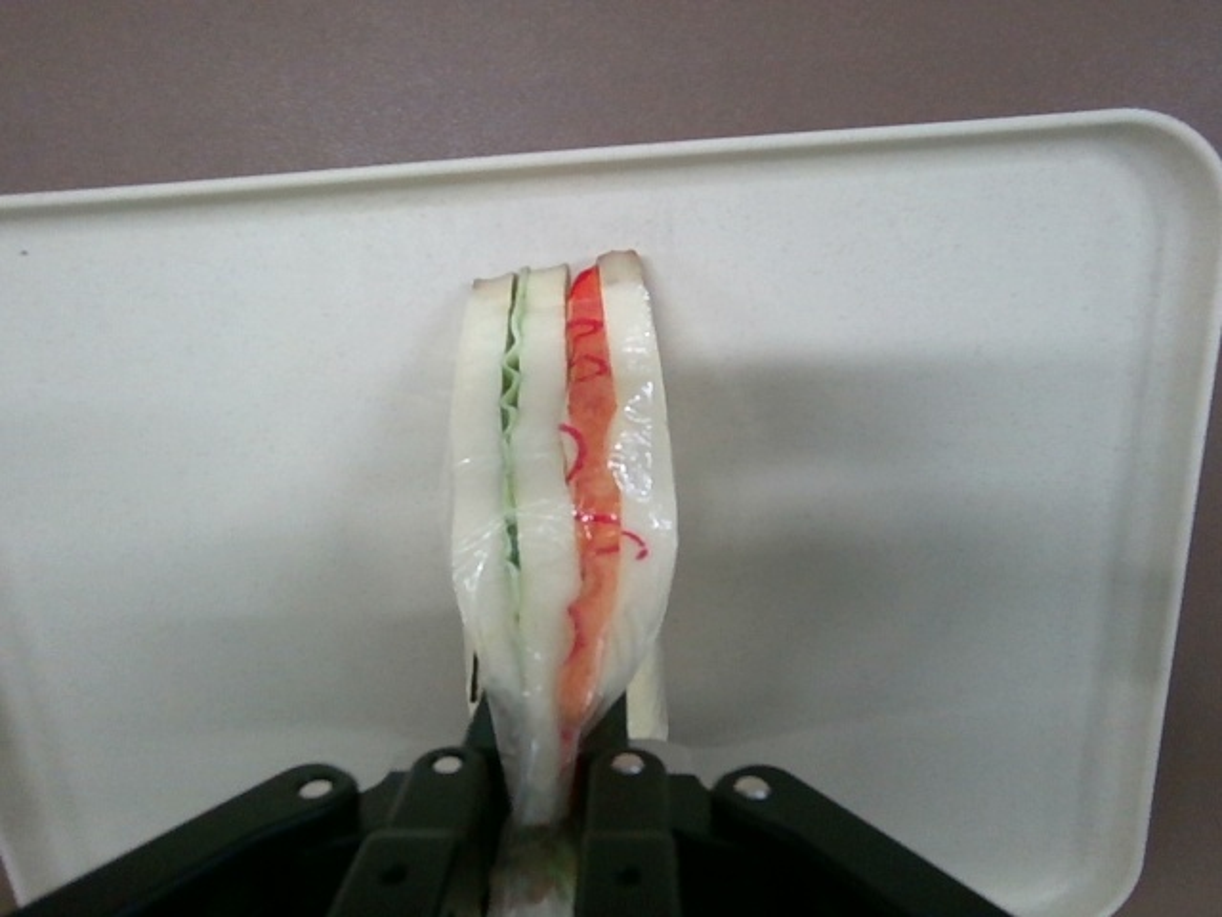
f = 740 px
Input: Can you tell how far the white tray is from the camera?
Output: 8.4 inches
